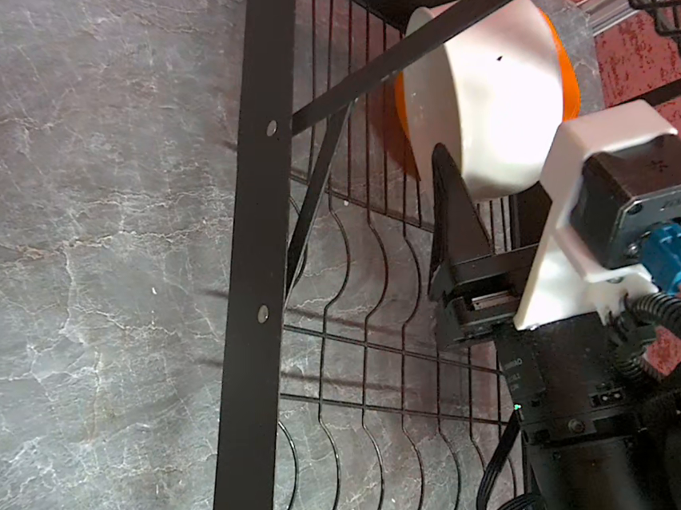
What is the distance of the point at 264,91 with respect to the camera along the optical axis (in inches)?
12.09

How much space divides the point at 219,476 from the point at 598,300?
0.181 meters

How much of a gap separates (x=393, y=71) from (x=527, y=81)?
0.085 meters

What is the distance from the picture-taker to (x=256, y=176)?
0.294 metres

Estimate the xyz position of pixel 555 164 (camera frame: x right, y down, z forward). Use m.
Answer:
(0.076, -0.030, 0.227)

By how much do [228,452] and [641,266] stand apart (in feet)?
0.599

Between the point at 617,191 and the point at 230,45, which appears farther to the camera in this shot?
the point at 230,45

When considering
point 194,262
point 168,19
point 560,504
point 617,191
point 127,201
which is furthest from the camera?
point 168,19

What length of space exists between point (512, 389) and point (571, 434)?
3.2 centimetres

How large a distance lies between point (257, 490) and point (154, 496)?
6.8cm

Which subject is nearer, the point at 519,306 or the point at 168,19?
the point at 519,306

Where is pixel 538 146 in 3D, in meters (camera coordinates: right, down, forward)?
(0.094, -0.049, 0.307)

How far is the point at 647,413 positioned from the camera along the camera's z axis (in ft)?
0.863

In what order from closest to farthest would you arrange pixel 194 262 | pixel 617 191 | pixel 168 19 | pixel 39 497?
1. pixel 617 191
2. pixel 39 497
3. pixel 194 262
4. pixel 168 19

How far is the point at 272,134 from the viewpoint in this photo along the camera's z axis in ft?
0.957

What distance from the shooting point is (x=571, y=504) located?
261 millimetres

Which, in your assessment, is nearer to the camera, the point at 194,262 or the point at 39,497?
the point at 39,497

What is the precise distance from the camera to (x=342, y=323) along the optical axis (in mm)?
377

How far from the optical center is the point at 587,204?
0.213 m

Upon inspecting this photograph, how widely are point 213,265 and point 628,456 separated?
219 mm

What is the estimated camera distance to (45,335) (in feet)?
0.781

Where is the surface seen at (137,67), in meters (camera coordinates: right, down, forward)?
(-0.121, -0.103, 0.311)

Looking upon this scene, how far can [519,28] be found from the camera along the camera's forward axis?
30.4 centimetres
